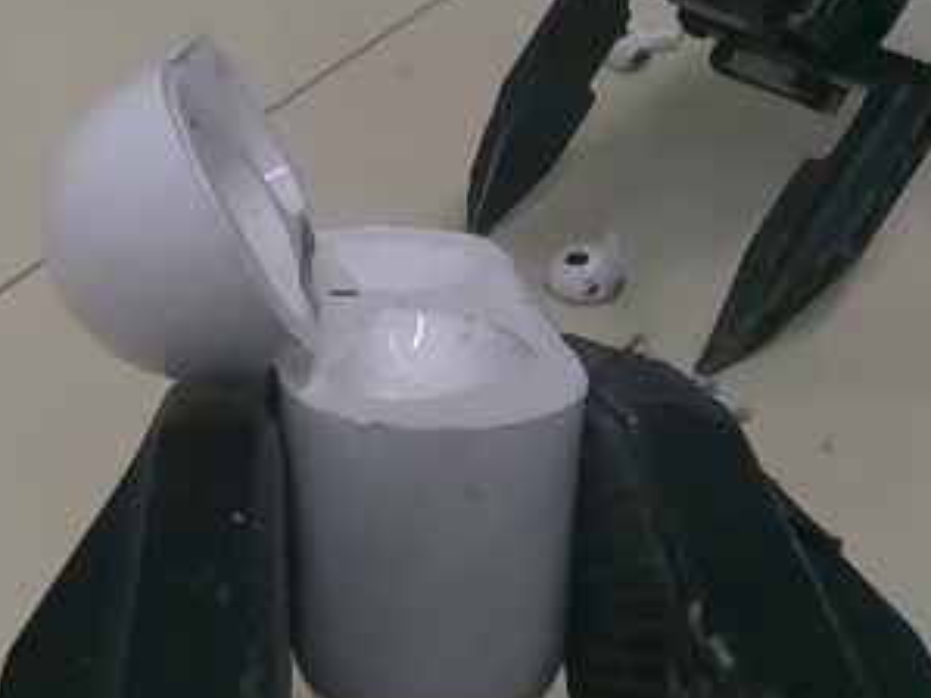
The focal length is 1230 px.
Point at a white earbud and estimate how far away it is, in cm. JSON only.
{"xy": [586, 269], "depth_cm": 28.4}
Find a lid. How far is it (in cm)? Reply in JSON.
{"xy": [179, 244], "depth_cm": 8.0}
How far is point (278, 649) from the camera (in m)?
0.07
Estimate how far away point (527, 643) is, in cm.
7.9
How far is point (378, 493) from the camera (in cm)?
7.6
